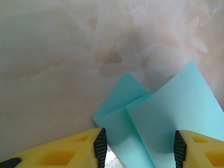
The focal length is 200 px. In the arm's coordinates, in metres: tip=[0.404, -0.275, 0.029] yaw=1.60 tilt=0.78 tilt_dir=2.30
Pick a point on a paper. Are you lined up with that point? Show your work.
Paper: pixel (183, 105)
Spot straight below the gripper: (125, 131)
Gap right in the image ≈ 0.041 m
Gap up in the image ≈ 0.011 m
Image right, in the arm's axes = (cos(yaw), sin(yaw)) = (cos(1.60), sin(1.60)) = (-0.029, 1.000)
Image up, in the arm's axes = (-sin(yaw), cos(yaw)) = (-1.000, -0.029)
Move = gap right · image right + gap up · image up = 0.041 · (-0.029, 1.000) + 0.011 · (-1.000, -0.029) = (-0.012, 0.041) m
Target = tip + move = (0.404, -0.275) + (-0.012, 0.041) = (0.392, -0.234) m
Length of the move = √((-0.012)² + 0.041²) = 0.043 m
Lined up (within 0.02 m)? 0.043 ≥ 0.02, so no
